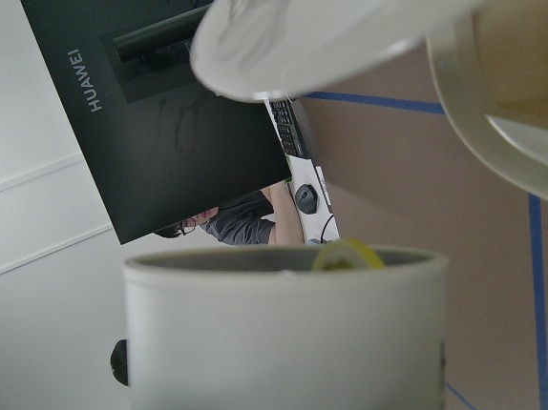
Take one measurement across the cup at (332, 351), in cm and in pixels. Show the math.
True span ≈ 8.8 cm
Endpoints: (129, 351), (442, 351)
Span in pixels = 442 − 129 = 313 px
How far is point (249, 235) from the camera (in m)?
1.504
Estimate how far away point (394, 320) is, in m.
0.107
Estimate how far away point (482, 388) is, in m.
0.522
